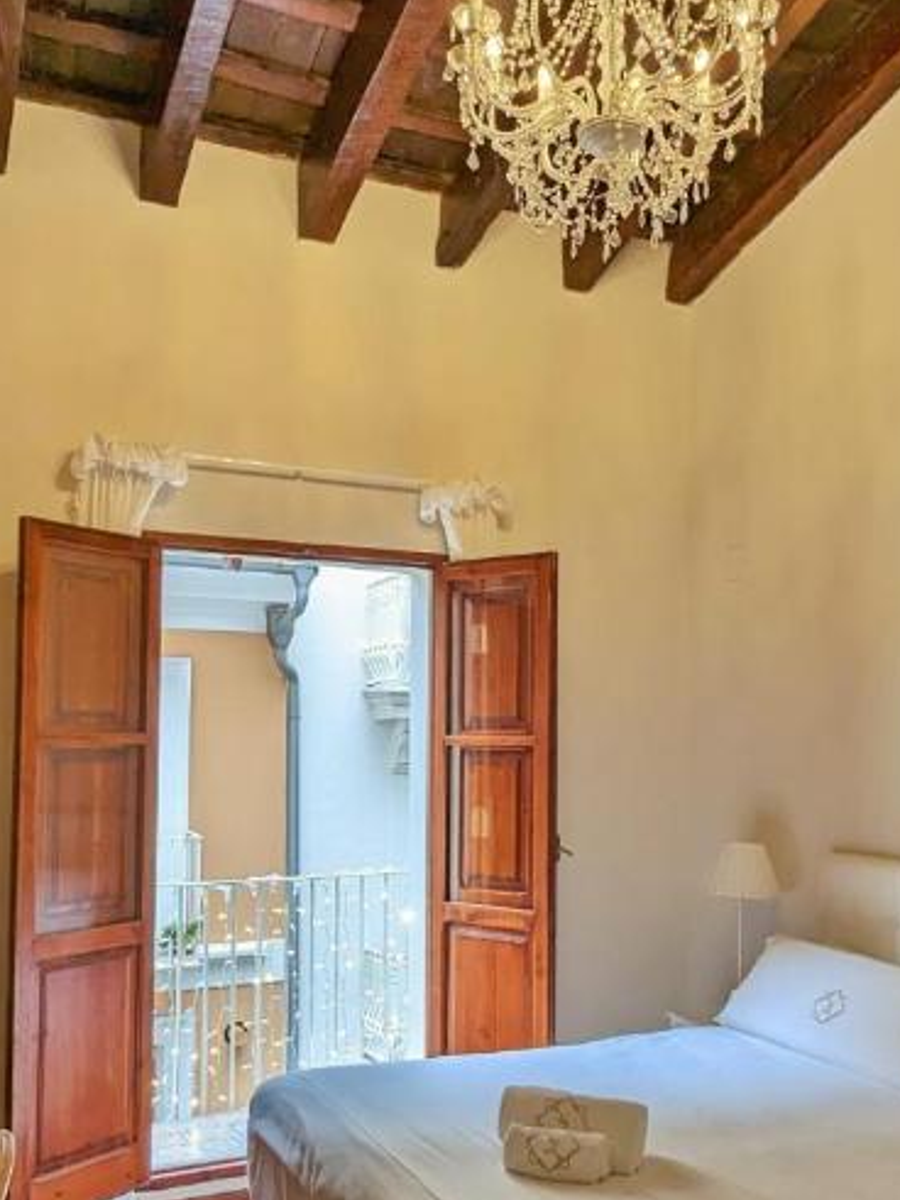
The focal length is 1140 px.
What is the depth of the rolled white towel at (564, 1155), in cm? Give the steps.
Opposite edges: (501, 1148), (610, 1160)
Actual size ~ 21.8 cm
Size in pixels = sqrt((610 - 501)**2 + (1160 - 1148)**2) = 110 px
Depth = focal length * actual size / size in pixels = 1140 * 21.8 / 110 = 225.9 cm
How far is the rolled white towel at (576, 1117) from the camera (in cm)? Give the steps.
Opposite edges: (497, 1119), (646, 1140)
Actual size ~ 30.6 cm
Size in pixels = sqrt((646 - 497)**2 + (1140 - 1119)**2) = 150 px
Depth = focal length * actual size / size in pixels = 1140 * 30.6 / 150 = 232.6 cm
